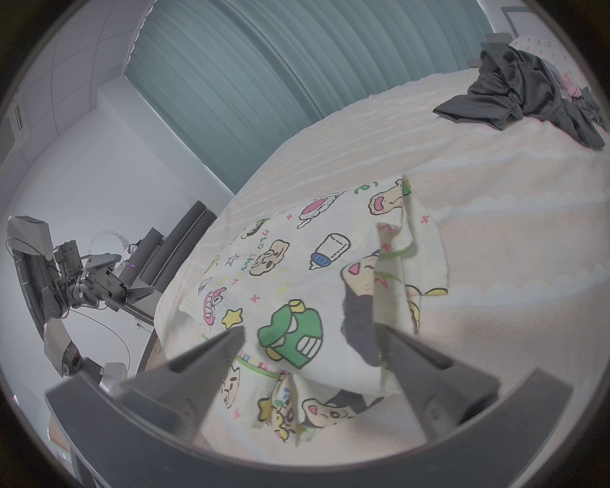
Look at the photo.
**Can you tell how far point <251, 338> is from the camera? (Unit: m) Use a full sentence.**
Seen from the camera, point <251, 338> lies at a depth of 0.10 meters.

**So how far away from us is point <249, 160> in this picture? (Unit: m) Use a full sentence.**
The camera sees point <249, 160> at a depth of 1.77 meters.

**Is point <306, 340> at a shallower depth than point <226, 273>? Return a boolean.**
True

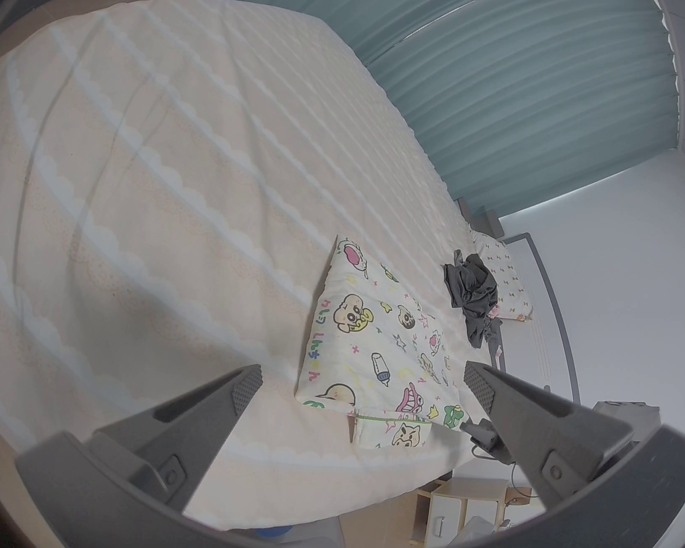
**Can you tell how far point <333, 80> is from the camera? (Unit: m) Use a full sentence.**
Seen from the camera, point <333, 80> lies at a depth of 0.47 meters.

**So how far away from us is point <402, 227> in this picture? (Unit: m) Use a full sentence.**
The camera sees point <402, 227> at a depth of 0.49 meters.

**Is point <215, 366> at a shallower depth than point <508, 195>? Return a boolean.**
True

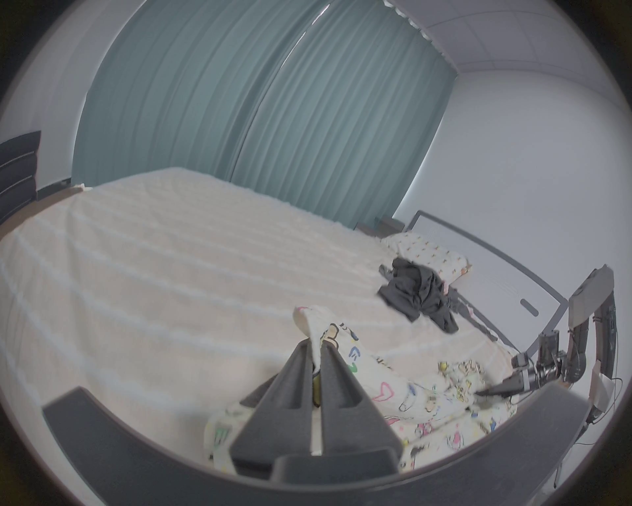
**Can you tell how far point <262, 167> is from the camera? (Unit: m) Use a full sentence.**
Seen from the camera, point <262, 167> lies at a depth of 1.21 meters.

**So how far away from us is point <362, 164> in this picture? (Unit: m) Use a full sentence.**
The camera sees point <362, 164> at a depth of 1.44 meters.

**Is point <191, 186> at a shallower depth than point <288, 281>? Return a boolean.**
False

